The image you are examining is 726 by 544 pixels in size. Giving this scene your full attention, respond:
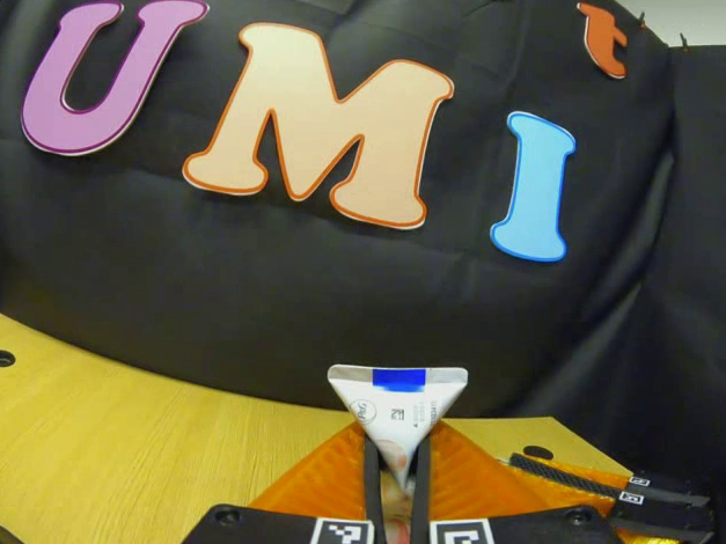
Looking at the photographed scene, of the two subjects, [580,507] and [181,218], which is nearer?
[580,507]

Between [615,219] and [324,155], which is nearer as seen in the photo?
[324,155]

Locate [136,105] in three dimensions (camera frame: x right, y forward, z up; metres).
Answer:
(-0.331, 0.404, 0.261)

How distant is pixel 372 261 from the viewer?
0.53 m

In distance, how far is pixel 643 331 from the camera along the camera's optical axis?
0.65 meters

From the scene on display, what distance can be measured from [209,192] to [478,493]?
0.49m

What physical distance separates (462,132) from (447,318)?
0.33 meters

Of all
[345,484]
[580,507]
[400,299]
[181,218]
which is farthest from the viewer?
[400,299]

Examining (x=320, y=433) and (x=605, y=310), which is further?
(x=605, y=310)

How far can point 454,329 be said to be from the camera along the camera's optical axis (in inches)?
22.52

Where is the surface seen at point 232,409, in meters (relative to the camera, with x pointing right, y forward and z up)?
(-0.197, 0.488, -0.226)

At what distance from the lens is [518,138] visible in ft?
1.77

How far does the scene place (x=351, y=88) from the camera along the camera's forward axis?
1.559 feet

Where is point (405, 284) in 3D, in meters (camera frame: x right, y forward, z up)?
(0.063, 0.542, -0.020)

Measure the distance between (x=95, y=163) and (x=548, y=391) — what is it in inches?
36.02

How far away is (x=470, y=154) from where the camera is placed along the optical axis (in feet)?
1.74

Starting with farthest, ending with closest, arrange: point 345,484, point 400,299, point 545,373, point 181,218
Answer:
point 545,373 > point 400,299 > point 181,218 > point 345,484

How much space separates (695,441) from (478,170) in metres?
0.76

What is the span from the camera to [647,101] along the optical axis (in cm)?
60.3

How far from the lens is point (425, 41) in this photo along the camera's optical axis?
0.48m

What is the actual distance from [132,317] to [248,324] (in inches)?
7.31

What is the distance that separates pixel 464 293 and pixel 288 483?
1.666 feet

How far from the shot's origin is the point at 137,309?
0.48 meters
